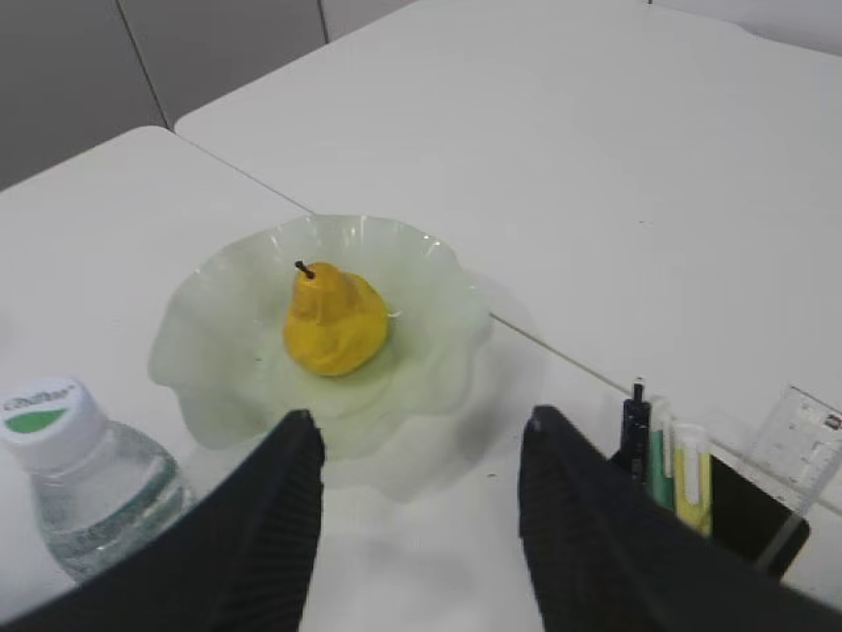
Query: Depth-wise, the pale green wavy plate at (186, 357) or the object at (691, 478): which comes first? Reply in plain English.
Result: The object at (691, 478), by the look of it.
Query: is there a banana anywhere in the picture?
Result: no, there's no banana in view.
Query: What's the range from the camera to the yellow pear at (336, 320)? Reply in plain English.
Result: The camera is 422 millimeters from the yellow pear at (336, 320).
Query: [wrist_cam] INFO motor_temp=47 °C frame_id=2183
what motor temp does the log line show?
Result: 47 °c
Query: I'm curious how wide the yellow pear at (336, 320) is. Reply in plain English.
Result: Something like 70 millimeters.
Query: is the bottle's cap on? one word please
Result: yes
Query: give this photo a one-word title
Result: tabletop
